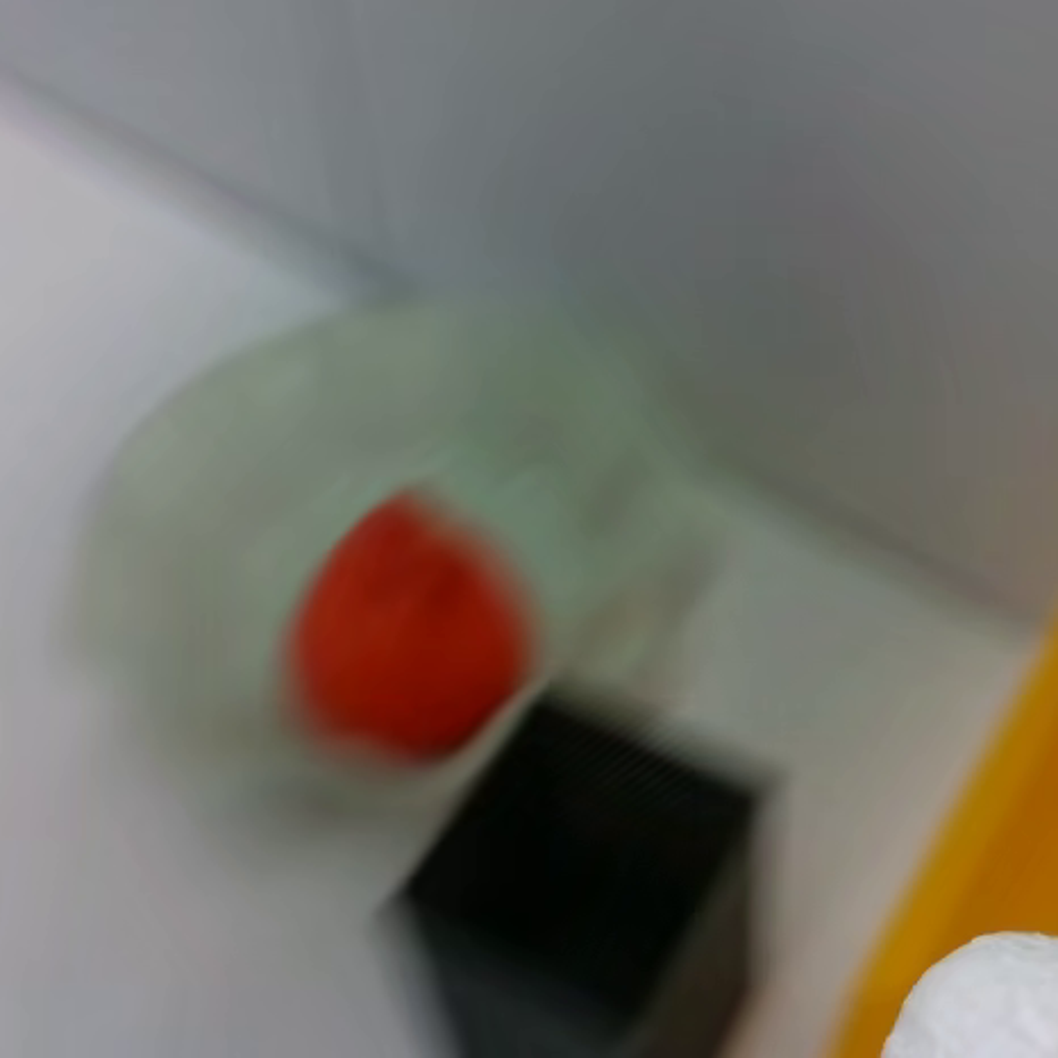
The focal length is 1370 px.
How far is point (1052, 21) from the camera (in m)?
0.363
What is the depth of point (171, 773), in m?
0.490
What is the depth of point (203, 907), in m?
0.457
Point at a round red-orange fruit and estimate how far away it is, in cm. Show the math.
Location: (409, 639)
Opposite edges: (325, 561), (484, 720)
Size in pixels = √((484 − 325)² + (720 − 561)²) = 225 px
Real size ≈ 7.8 cm
Distance = focal length × real size / size in pixels = 1370 × 7.8 / 225 = 47.5 cm
